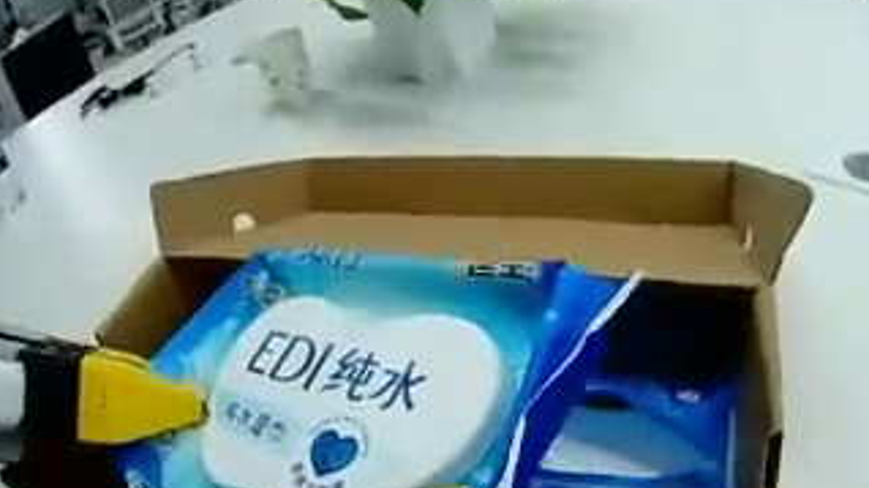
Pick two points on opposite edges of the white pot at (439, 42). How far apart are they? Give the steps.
Physical size: about 13.5 cm
Edge pixels: (378, 43), (493, 11)
Size in the image = sqrt((493 - 378)^2 + (43 - 11)^2) = 119 px
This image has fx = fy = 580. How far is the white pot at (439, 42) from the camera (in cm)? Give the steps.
Depth = focal length * physical size / size in the image = 580 * 13.5 / 119 = 65.8 cm
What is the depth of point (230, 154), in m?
0.594
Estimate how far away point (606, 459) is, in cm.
17.8
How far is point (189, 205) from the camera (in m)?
0.299
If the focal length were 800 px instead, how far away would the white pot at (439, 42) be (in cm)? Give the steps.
Depth = focal length * physical size / size in the image = 800 * 13.5 / 119 = 90.8 cm
